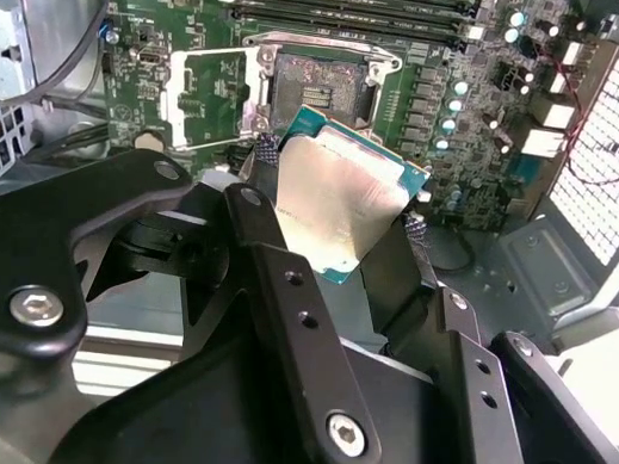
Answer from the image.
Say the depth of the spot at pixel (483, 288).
324 mm

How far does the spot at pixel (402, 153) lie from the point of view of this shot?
343 mm

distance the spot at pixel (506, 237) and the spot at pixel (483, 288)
38 mm

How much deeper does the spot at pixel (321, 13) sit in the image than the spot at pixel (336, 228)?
134 mm

